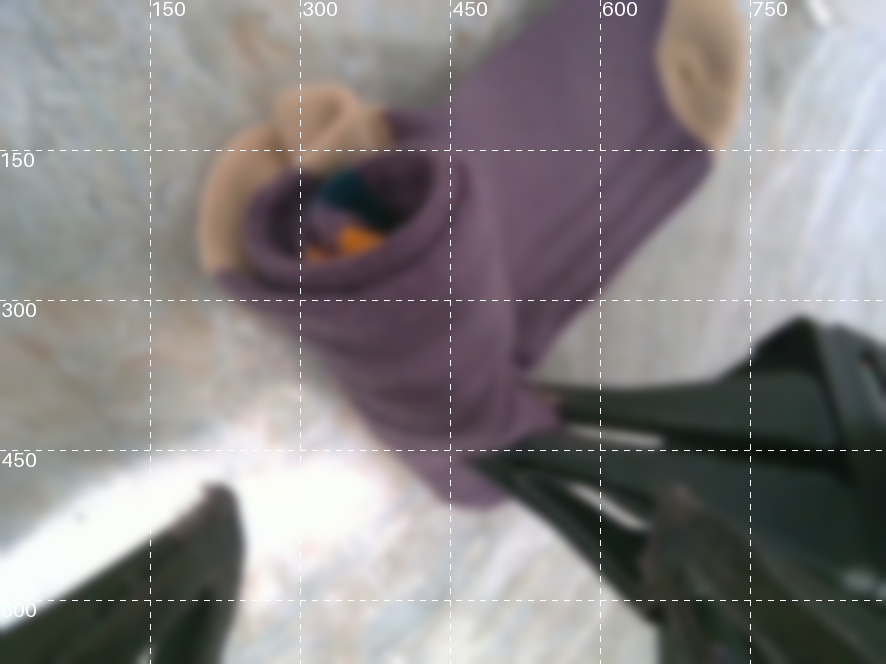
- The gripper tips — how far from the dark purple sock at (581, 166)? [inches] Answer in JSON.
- {"value_in": 4.5}
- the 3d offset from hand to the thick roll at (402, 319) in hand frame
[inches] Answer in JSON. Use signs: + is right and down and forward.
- {"right_in": -0.3, "down_in": -1.3, "forward_in": 0.6}
